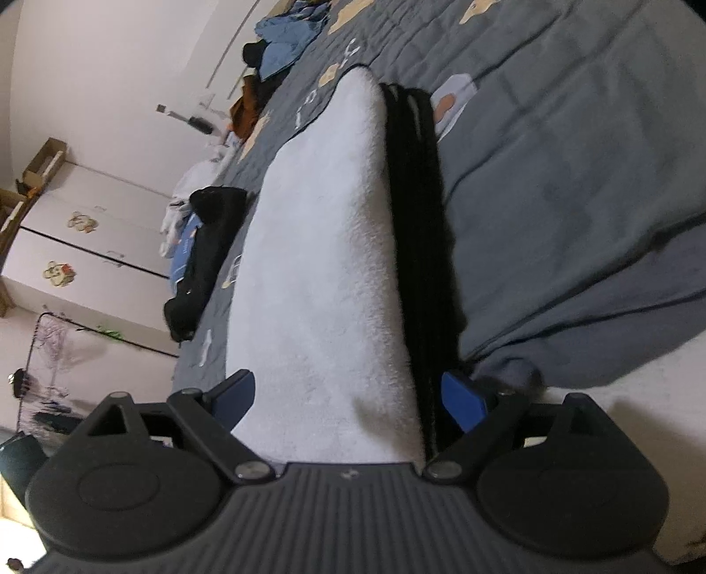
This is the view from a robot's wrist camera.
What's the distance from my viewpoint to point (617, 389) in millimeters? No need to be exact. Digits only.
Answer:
102
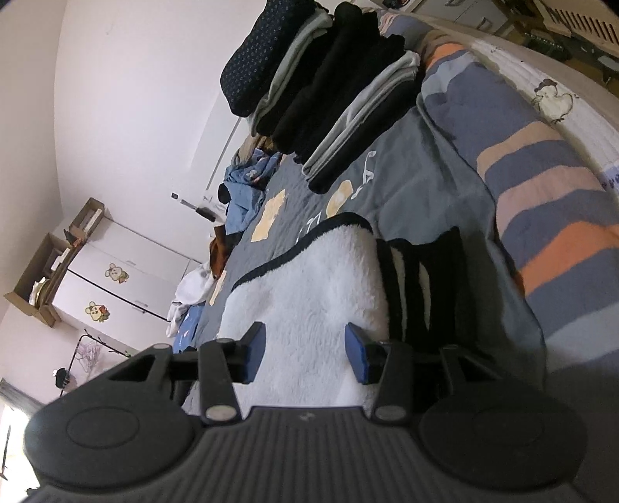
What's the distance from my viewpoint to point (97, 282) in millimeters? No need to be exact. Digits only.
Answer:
2190
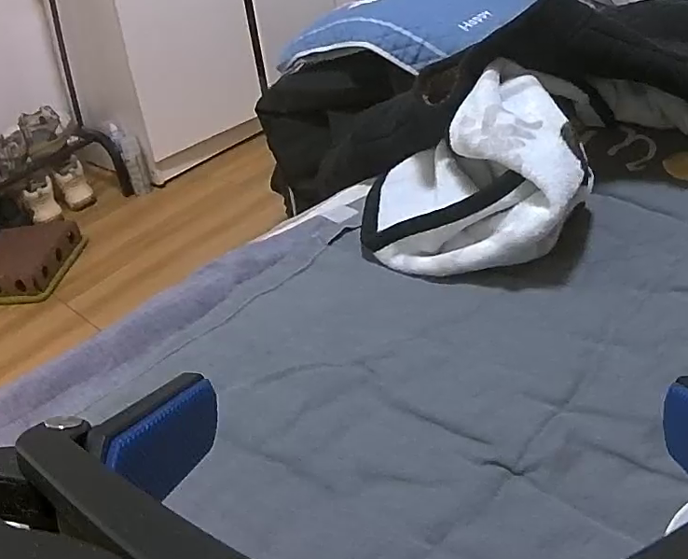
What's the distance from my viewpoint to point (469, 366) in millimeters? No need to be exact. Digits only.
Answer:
382
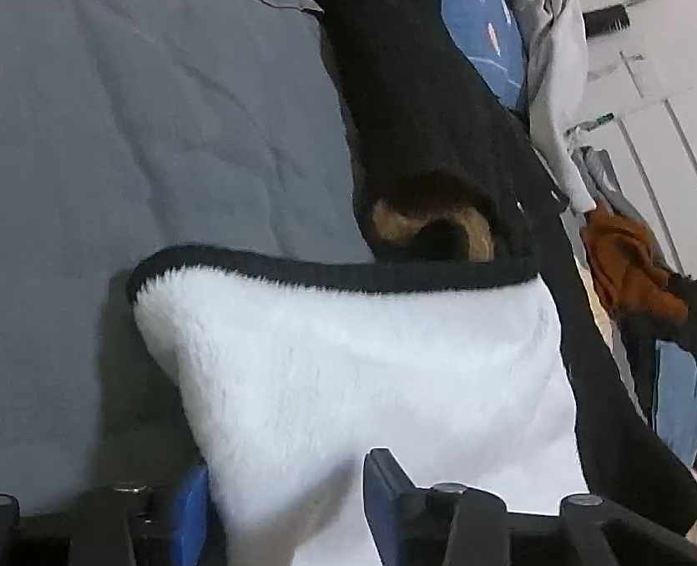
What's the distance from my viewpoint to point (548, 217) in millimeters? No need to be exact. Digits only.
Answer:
551
